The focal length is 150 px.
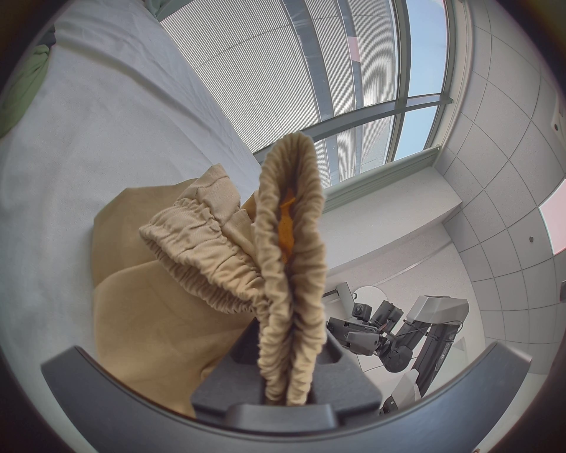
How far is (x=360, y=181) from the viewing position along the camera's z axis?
1.784 meters

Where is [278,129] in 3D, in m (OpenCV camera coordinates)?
(-0.035, -0.837, 1.185)

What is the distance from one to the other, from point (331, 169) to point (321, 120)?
1.917 ft

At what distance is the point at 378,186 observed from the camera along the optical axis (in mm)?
1951

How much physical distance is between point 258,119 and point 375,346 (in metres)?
1.393

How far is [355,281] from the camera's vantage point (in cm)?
230.4

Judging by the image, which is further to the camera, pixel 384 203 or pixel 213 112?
pixel 384 203

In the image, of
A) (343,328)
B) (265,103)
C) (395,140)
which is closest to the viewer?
(343,328)

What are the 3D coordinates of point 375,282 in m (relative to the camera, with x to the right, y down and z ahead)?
(1.542, 0.931, 2.210)

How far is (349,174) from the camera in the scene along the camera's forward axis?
1.816m

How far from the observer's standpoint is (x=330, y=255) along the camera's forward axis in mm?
1936

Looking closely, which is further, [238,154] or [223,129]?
[238,154]

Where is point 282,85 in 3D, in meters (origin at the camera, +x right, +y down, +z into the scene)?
(0.002, -1.011, 0.857)

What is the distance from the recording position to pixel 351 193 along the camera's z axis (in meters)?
1.933

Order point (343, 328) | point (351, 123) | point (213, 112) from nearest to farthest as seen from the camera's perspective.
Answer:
point (343, 328), point (213, 112), point (351, 123)

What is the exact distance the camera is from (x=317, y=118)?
1.177 m

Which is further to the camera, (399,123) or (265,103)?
(399,123)

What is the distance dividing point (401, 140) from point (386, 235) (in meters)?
1.314

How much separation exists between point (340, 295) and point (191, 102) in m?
2.414

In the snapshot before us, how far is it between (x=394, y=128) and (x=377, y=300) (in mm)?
2510

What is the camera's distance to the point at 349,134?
1.325 meters

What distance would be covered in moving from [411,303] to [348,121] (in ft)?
9.208
